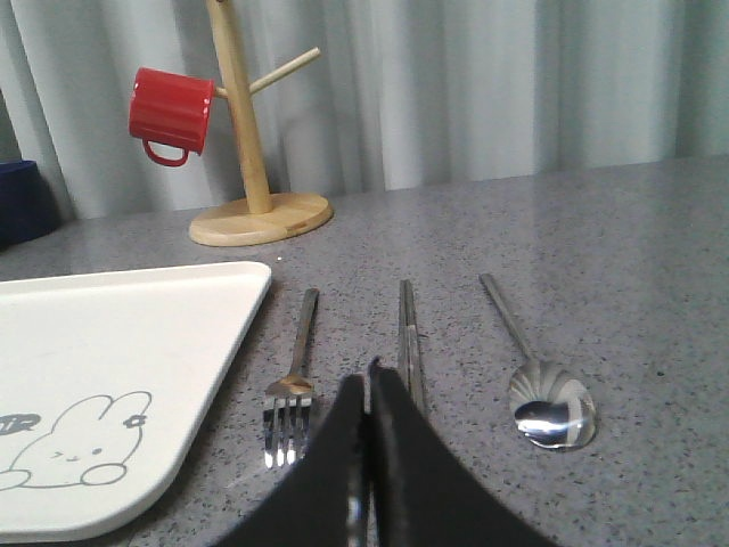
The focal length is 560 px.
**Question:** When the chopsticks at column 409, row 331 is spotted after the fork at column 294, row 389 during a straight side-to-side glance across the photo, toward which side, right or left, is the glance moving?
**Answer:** right

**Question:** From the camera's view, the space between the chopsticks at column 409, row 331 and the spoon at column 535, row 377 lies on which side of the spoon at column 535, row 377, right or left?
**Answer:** left

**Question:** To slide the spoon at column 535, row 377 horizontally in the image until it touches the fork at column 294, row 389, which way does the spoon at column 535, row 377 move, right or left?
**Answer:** left

